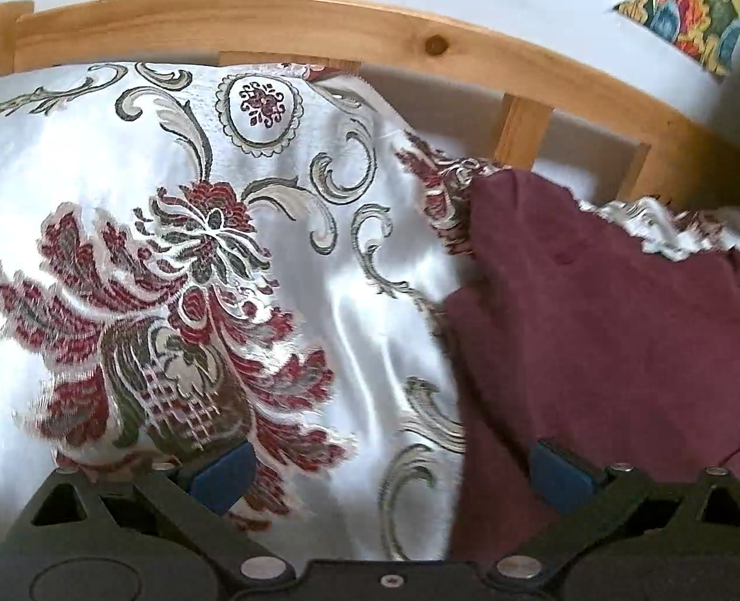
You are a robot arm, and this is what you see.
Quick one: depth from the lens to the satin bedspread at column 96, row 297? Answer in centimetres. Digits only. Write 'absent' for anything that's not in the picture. 13.7
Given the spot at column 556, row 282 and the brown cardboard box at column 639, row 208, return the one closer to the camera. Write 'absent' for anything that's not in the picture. absent
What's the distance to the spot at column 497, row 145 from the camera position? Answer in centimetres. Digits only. 36.4
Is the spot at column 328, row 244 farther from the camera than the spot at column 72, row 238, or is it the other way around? spot at column 328, row 244
